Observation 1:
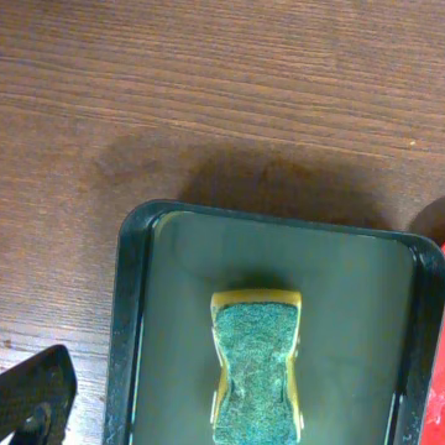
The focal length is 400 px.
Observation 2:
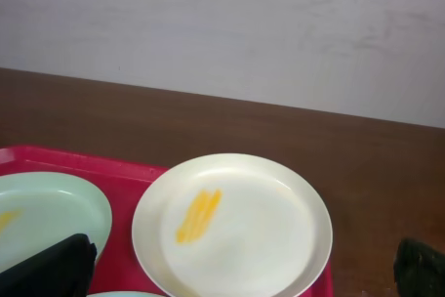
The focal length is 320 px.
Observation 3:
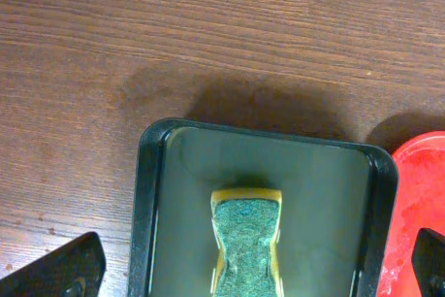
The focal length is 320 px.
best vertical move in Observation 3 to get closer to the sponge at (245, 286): down
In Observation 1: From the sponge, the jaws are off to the right as seen in the photo.
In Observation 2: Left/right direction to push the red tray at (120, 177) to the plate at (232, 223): right.
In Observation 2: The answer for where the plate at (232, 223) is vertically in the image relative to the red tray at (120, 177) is down.
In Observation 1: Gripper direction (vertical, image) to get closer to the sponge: down.
